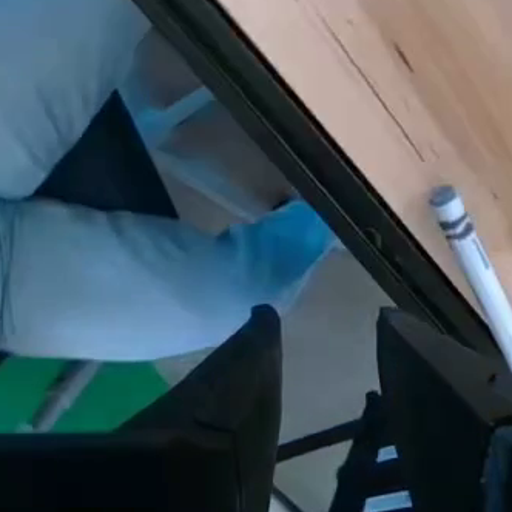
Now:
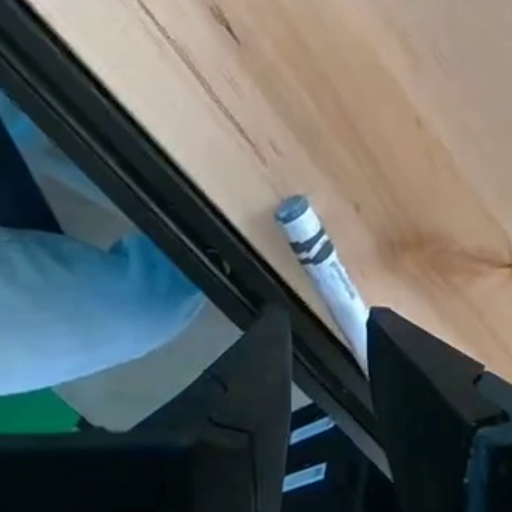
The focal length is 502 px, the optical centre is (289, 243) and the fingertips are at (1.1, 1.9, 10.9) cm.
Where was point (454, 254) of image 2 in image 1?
out of view
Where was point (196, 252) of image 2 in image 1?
[357, 229]
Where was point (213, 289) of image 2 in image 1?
[369, 260]
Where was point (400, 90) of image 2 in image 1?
out of view
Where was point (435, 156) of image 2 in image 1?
out of view
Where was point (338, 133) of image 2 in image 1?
[485, 139]
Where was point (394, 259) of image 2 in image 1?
out of view
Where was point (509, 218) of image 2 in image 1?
out of view
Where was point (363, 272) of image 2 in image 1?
[497, 248]
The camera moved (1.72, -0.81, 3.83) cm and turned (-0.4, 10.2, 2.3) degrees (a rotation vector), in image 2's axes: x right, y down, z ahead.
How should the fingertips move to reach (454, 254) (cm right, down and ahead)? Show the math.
Match in image 1: out of view, so can't triangulate
Estimated depth ≈ 11.4 cm
Right of the camera = (x − centre x) × depth / focal length = (454 − 289) × 11.4 / 502 = 3.7 cm
Down from the camera = (y − centre y) × depth / focal length = (254 − 243) × 11.4 / 502 = 0.2 cm
Offset = (right, down, depth) − fingertips = (3.7, 0.2, 11.4) − (1.1, 1.9, 10.9) = (2.6, -1.7, 0.5) cm
Is that point where the fingertips would close? maybe
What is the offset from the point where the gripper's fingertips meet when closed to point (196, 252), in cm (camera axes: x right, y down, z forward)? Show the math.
Match in image 1: (357, 229)
Lens distortion: small
Without the rotation = (357, 229) rotated by (0.4, -10.2, -2.3) degrees = (267, 225)
Parallax in x = 267 − 196 = 71 px
Pixels from centre = 267 − 289 = -22 px
Depth = (focal length × move right − pixels from centre × move ahead) / parallax = (502 × 1.72 − (-22) × 3.83) / 71 = (863.44 − (-84.26)) / 71 = 947.7 / 71 = 13.3 cm
Right of the camera = (x − centre x) × depth / focal length = (196 − 289) × 13.3 / 502 = -2.5 cm
Down from the camera = (y − centre y) × depth / focal length = (252 − 243) × 13.3 / 502 = 0.2 cm
Offset = (right, down, depth) − fingertips = (-2.5, 0.2, 13.3) − (1.1, 1.9, 10.9) = (-3.6, -1.7, 2.4) cm
Is that point where the fingertips would close? no
